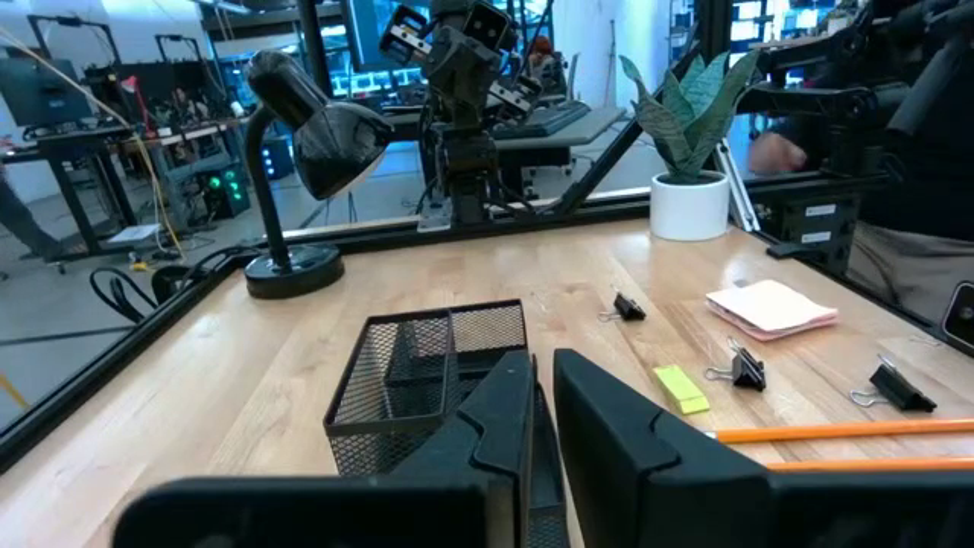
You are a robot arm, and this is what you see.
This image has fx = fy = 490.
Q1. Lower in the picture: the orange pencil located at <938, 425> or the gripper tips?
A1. the orange pencil located at <938, 425>

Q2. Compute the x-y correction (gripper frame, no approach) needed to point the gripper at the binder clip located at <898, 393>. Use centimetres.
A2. right 26.0, down 12.7

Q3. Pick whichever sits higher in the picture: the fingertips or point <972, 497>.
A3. the fingertips

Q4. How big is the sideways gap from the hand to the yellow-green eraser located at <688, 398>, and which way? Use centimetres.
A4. right 13.0

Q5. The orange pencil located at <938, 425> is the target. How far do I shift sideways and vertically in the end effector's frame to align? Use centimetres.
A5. right 26.7, down 13.3

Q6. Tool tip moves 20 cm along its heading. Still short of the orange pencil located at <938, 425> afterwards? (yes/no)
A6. no

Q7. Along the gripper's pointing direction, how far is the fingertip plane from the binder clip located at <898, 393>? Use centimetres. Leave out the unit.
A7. 18.4

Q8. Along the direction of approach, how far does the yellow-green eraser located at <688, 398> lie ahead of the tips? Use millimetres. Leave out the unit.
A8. 205

